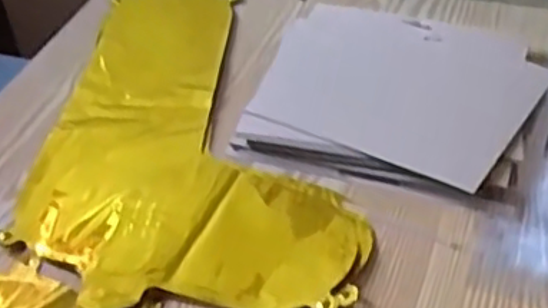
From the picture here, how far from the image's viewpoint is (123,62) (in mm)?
733

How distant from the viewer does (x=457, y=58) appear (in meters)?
0.67

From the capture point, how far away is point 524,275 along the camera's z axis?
0.51m

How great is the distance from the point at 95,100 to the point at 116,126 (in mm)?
44

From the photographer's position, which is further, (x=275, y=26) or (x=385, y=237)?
(x=275, y=26)

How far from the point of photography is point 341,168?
0.60 m

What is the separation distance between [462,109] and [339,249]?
171 millimetres

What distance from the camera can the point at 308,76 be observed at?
0.66 m

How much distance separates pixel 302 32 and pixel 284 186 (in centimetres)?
17.7

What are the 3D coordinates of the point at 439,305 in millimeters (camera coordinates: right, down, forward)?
(102, 93, 495)

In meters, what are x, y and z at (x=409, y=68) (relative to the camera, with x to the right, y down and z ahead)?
(0.112, -0.070, 0.657)

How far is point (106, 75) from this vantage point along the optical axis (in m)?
0.72

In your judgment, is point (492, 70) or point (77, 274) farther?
point (492, 70)

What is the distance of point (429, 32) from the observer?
70.0 centimetres

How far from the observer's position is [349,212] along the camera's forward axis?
0.56 m

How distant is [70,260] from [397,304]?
0.22 m

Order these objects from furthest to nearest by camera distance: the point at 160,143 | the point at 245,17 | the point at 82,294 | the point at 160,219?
the point at 245,17 → the point at 160,143 → the point at 160,219 → the point at 82,294

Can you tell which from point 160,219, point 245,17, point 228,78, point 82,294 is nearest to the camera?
point 82,294

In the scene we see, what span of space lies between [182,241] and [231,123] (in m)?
0.14

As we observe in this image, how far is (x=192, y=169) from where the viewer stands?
612 mm

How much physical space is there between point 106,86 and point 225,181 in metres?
0.18

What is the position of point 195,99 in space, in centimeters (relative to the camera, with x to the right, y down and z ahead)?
(-6.8, -4.7, 68.6)

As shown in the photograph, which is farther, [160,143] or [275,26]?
[275,26]
